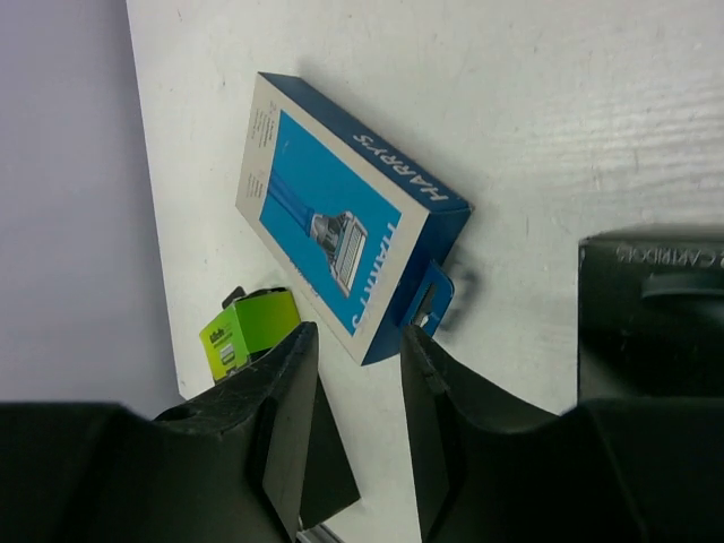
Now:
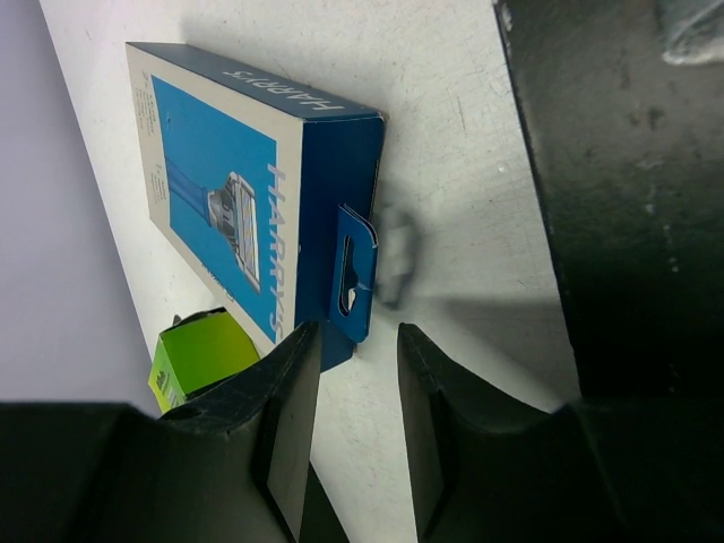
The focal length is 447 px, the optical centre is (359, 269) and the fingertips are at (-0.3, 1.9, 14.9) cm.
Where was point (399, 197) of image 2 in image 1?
[469, 260]
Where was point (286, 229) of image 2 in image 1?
[391, 268]
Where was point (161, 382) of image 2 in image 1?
[216, 338]
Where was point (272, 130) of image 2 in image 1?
[400, 205]
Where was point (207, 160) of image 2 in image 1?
[320, 190]
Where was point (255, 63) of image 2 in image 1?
[372, 127]
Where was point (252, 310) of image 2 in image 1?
[336, 308]
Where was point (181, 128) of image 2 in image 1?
[299, 157]
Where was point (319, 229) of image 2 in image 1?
[413, 272]
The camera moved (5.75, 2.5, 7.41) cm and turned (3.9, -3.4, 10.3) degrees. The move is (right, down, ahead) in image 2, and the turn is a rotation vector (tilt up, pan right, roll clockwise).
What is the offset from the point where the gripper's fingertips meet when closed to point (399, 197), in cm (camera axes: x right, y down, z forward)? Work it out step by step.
Same point in image 1: (469, 260)
Lens distortion: small
Corrected for the turn = (469, 260) rotated by (-3.9, 3.4, -10.3) degrees = (497, 268)
Parallax in x = 497 - 399 = 98 px
Pixels from centre = 497 - 359 = 138 px
Depth = (focal length · move right - pixels from centre · move ahead) / parallax = (447 · 5.75 - 138 · 7.41) / 98 = (2570.25 - 1022.58) / 98 = 1547.67 / 98 = 15.8 cm
Right of the camera = (x - centre x) · depth / focal length = (399 - 359) · 15.8 / 447 = 1.4 cm
Down from the camera = (y - centre y) · depth / focal length = (197 - 269) · 15.8 / 447 = -2.5 cm
Offset = (right, down, depth) - fingertips = (1.4, -2.5, 15.8) - (-0.3, 1.9, 14.9) = (1.7, -4.4, 0.9) cm
Between the fingers? no
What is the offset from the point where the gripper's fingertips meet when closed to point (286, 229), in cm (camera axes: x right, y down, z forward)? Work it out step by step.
Same point in image 1: (391, 268)
Lens distortion: small
Corrected for the turn = (391, 268) rotated by (-3.9, 3.4, -10.3) degrees = (420, 290)
Parallax in x = 420 - 286 = 134 px
Pixels from centre = 420 - 359 = 61 px
Depth = (focal length · move right - pixels from centre · move ahead) / parallax = (447 · 5.75 - 61 · 7.41) / 134 = (2570.25 - 452.01) / 134 = 2118.24 / 134 = 15.8 cm
Right of the camera = (x - centre x) · depth / focal length = (286 - 359) · 15.8 / 447 = -2.6 cm
Down from the camera = (y - centre y) · depth / focal length = (229 - 269) · 15.8 / 447 = -1.4 cm
Offset = (right, down, depth) - fingertips = (-2.6, -1.4, 15.8) - (-0.3, 1.9, 14.9) = (-2.3, -3.3, 0.9) cm
Between the fingers? no
